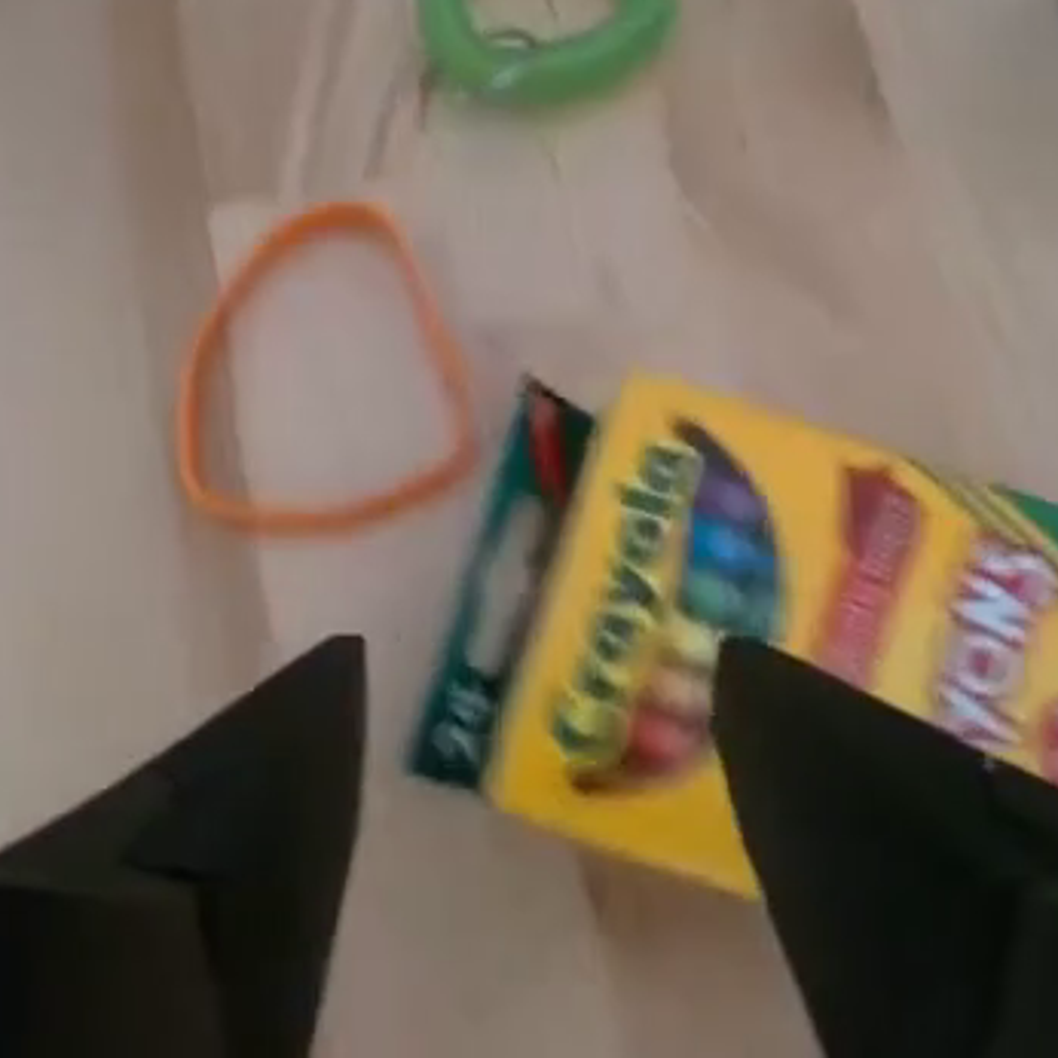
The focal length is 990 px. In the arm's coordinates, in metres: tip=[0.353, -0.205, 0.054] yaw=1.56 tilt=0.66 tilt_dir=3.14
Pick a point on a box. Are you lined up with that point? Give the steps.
Box: at (995, 610)
Spot straight below the gripper: (530, 723)
Error right in the picture ≈ 0.071 m
Error up in the picture ≈ 0.017 m
Picture right, in the arm's axes = (cos(yaw), sin(yaw)) = (cos(1.56), sin(1.56)) = (0.011, 1.000)
Picture up, in the arm's axes = (-sin(yaw), cos(yaw)) = (-1.000, 0.011)
Move = error right · picture right + error up · picture up = 0.071 · (0.011, 1.000) + 0.017 · (-1.000, 0.011) = (-0.016, 0.071) m
New position = tip + move = (0.353, -0.205) + (-0.016, 0.071) = (0.337, -0.134) m
Distance to move = √((-0.016)² + 0.071²) = 0.073 m
Lined up (within 0.02 m)? 0.073 ≥ 0.02, so no
